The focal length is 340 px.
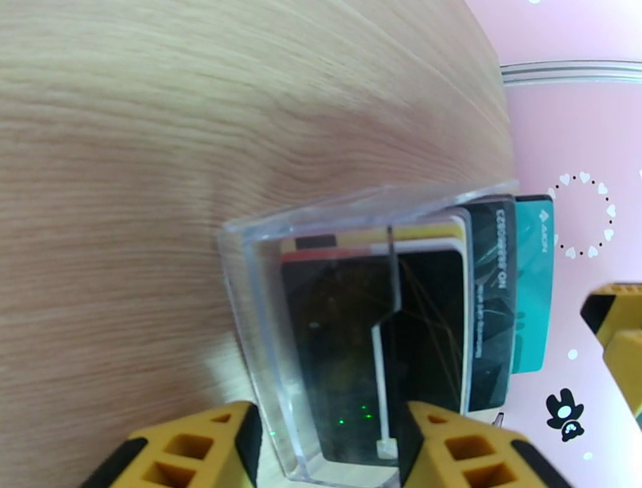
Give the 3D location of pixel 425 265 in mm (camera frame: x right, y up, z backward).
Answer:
(26, -4, -83)

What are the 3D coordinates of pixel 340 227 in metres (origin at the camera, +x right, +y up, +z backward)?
(0.005, 0.006, -0.090)

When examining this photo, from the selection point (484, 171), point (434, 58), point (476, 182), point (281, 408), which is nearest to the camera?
point (281, 408)

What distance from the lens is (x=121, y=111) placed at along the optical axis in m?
0.068

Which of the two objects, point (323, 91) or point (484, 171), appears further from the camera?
point (484, 171)

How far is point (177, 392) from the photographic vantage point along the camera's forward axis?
0.083m

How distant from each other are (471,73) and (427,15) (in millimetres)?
117

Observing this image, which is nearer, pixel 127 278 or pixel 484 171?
pixel 127 278

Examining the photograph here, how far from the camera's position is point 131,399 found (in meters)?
0.072

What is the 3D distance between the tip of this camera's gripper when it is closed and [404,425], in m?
0.021

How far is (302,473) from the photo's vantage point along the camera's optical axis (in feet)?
0.374

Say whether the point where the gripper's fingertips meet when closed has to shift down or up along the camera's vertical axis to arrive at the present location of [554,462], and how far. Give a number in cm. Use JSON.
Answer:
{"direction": "down", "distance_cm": 46.8}

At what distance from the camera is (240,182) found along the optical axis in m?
0.099

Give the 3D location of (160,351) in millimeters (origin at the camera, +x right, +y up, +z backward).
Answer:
(-44, -27, -80)

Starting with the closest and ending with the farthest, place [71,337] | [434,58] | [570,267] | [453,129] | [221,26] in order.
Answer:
[71,337] → [221,26] → [434,58] → [453,129] → [570,267]

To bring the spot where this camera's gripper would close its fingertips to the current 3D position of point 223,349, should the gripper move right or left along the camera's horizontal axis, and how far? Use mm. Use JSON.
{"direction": "left", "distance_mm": 32}

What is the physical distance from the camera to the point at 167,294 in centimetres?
8.2

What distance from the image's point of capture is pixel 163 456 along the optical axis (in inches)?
2.22

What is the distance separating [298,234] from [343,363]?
1.57 inches

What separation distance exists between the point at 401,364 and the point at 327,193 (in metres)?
0.070

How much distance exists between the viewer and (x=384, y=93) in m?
0.161

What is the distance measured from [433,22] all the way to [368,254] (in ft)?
0.839

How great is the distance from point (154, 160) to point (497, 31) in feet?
1.909

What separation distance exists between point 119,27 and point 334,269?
0.092m

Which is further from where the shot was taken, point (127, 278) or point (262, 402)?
point (262, 402)

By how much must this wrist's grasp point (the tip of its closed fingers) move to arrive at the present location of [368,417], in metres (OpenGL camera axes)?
(0.012, -0.004, -0.006)

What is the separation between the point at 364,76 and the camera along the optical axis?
0.147m
